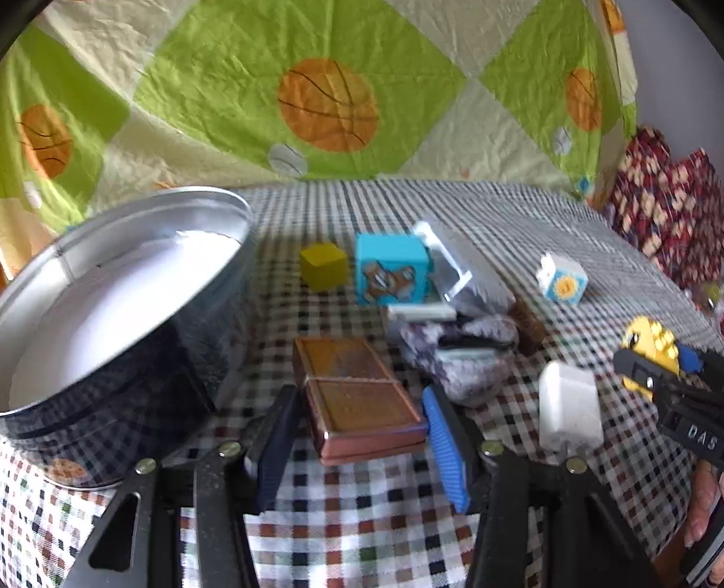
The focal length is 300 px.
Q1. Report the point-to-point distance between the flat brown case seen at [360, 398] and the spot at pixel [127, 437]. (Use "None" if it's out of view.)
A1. About 105 millimetres.

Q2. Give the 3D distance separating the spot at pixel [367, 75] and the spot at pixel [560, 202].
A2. About 427 millimetres.

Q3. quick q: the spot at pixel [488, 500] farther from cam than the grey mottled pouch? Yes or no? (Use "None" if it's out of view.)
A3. No.

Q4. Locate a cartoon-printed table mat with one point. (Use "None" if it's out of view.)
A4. None

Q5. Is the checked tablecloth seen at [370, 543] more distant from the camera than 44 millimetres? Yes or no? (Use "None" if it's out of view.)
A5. Yes.

